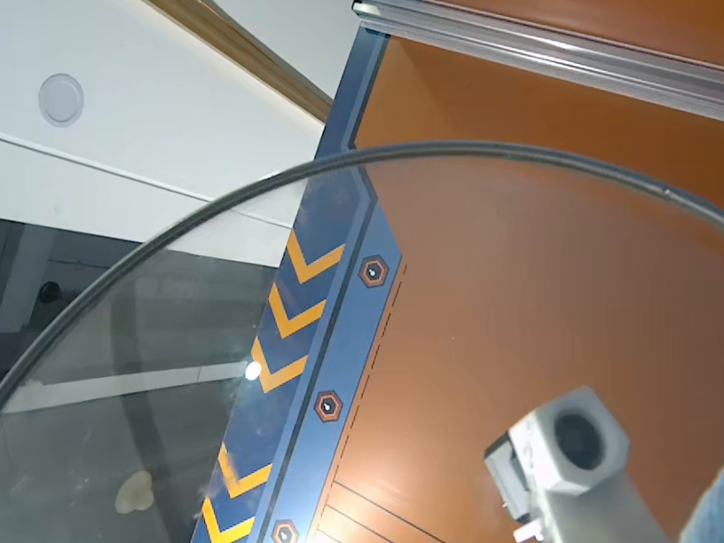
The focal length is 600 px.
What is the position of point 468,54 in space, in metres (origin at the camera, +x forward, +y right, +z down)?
(0.835, 0.150, -0.282)

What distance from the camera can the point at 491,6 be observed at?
2.529 ft

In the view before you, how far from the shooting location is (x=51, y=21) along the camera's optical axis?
162.4 centimetres

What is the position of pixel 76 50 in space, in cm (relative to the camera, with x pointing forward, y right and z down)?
(171.4, -78.6, -57.0)

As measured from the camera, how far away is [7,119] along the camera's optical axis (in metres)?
1.628

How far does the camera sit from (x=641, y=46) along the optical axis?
710 mm

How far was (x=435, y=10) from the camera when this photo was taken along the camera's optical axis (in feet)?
2.700

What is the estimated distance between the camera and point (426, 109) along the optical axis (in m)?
0.853

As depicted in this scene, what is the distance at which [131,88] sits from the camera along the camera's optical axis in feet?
6.282

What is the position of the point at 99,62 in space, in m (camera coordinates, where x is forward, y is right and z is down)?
(1.784, -0.753, -0.562)

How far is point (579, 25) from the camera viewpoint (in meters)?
0.722

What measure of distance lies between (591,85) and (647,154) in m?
0.111

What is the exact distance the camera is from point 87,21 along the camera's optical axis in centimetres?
170.8
